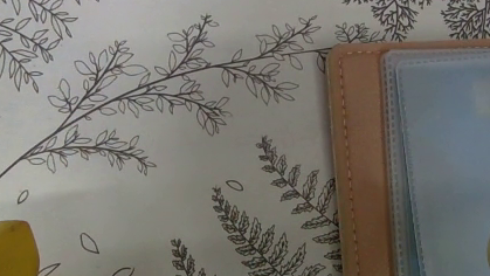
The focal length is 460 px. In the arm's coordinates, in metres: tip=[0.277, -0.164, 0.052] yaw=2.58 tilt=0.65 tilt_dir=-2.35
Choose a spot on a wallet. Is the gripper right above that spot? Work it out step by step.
Wallet: at (455, 132)
Where the gripper would land: (239, 216)
Error right in the picture ≈ 0.067 m
Error up in the picture ≈ 0.023 m
Picture right, in the arm's axes = (cos(yaw), sin(yaw)) = (cos(2.58), sin(2.58)) = (-0.846, 0.533)
Picture up, in the arm's axes = (-sin(yaw), cos(yaw)) = (-0.533, -0.846)
Move = error right × picture right + error up × picture up = 0.067 × (-0.846, 0.533) + 0.023 × (-0.533, -0.846) = (-0.069, 0.016) m
Goal = tip + move = (0.277, -0.164) + (-0.069, 0.016) = (0.208, -0.148) m
Distance to move = √((-0.069)² + 0.016²) = 0.071 m
Lined up (within 0.02 m)? 0.071 ≥ 0.02, so no
